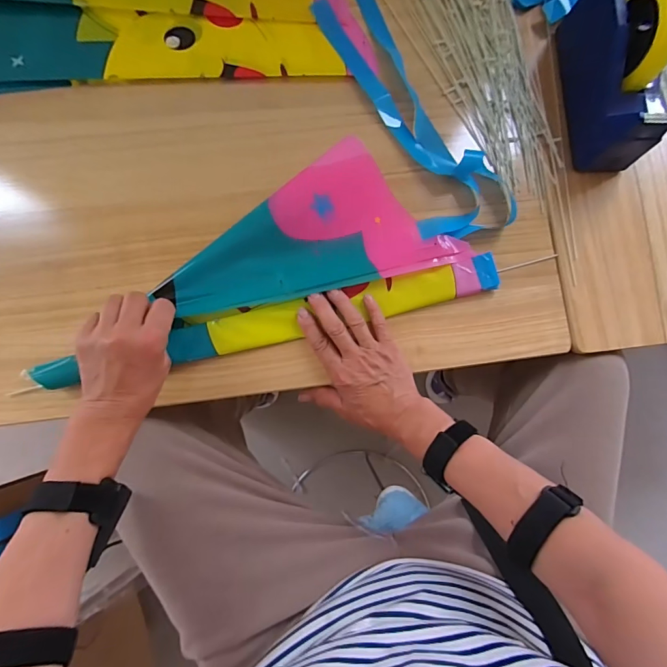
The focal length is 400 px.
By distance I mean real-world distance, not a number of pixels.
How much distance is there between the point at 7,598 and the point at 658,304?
689 mm

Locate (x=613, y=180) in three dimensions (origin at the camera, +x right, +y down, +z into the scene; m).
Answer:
(0.360, -0.197, 0.493)

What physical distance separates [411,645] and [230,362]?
0.997 ft

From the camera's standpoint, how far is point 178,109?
1.622ft

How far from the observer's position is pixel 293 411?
0.955m

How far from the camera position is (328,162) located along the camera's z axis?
44.5 cm

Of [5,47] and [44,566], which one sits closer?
[44,566]

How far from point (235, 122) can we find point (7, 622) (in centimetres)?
50.6

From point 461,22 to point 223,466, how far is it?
0.628 m

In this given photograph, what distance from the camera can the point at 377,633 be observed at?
30.8 cm

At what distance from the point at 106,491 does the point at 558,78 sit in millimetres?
690

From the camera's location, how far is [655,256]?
1.601 feet

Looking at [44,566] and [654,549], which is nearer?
[44,566]

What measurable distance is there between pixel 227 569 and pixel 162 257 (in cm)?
34.7

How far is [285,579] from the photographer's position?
0.426 m

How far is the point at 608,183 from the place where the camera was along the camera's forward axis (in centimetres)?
49.2

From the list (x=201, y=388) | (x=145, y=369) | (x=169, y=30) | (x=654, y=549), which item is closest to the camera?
(x=145, y=369)

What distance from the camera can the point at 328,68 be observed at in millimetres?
492

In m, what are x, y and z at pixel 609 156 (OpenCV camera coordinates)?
(0.328, -0.211, 0.456)

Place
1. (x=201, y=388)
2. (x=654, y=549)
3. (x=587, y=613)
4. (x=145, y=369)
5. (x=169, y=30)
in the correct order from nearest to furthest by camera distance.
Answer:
(x=587, y=613) → (x=145, y=369) → (x=201, y=388) → (x=169, y=30) → (x=654, y=549)

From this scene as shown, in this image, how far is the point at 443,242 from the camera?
46.6 centimetres

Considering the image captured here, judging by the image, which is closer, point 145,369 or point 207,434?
point 145,369

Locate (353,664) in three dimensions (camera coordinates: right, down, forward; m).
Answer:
(0.014, 0.221, 0.277)
